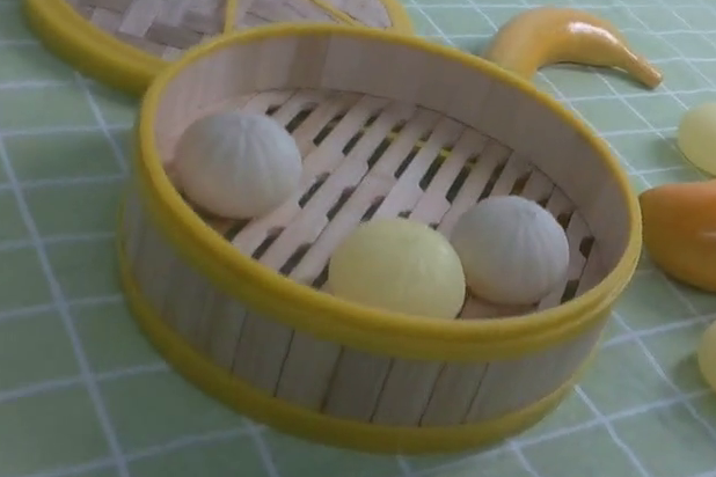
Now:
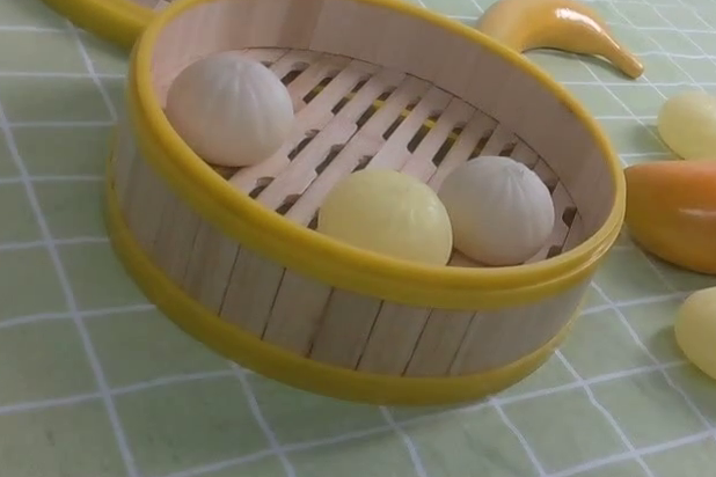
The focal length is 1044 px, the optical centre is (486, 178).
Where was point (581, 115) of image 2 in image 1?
[595, 143]
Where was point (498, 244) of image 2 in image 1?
[512, 285]
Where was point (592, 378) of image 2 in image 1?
[613, 413]
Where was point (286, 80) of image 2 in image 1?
[295, 124]
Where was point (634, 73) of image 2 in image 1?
[652, 83]
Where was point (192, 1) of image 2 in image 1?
[196, 56]
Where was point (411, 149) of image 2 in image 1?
[424, 187]
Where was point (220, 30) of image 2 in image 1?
[227, 79]
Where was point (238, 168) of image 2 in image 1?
[247, 220]
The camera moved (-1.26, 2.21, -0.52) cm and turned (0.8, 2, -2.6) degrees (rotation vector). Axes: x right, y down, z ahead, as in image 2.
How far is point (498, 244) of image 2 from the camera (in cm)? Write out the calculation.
Match in image 1: (512, 285)
Lens distortion: small
With the camera's turn undone = (512, 285) rotated by (-0.8, -2, 2.6) degrees = (470, 300)
Parallax in y = 300 - 244 = 56 px
Pixels from centre = 300 - 178 = 122 px
Depth = (focal length · move down - pixels from centre · move ahead) / parallax = (1044 · 2.21 - 122 · (-0.52)) / 56 = (2307.24 - (-63.44)) / 56 = 2370.68 / 56 = 42.3 cm
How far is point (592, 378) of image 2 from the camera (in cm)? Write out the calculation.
Match in image 1: (613, 413)
Lens distortion: small
With the camera's turn undone = (613, 413) rotated by (-0.8, -2, 2.6) degrees = (565, 432)
Parallax in y = 432 - 378 = 54 px
Pixels from centre = 432 - 178 = 254 px
Depth = (focal length · move down - pixels from centre · move ahead) / parallax = (1044 · 2.21 - 254 · (-0.52)) / 54 = (2307.24 - (-132.08)) / 54 = 2439.32 / 54 = 45.2 cm
